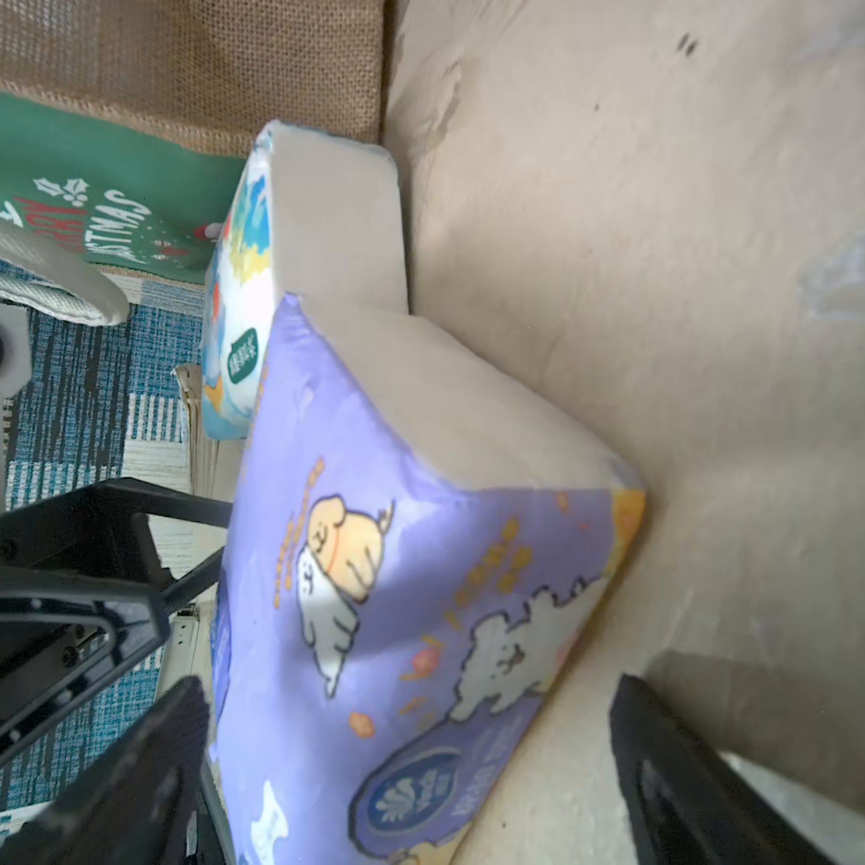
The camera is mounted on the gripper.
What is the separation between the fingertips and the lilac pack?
Approx. 4.3 cm
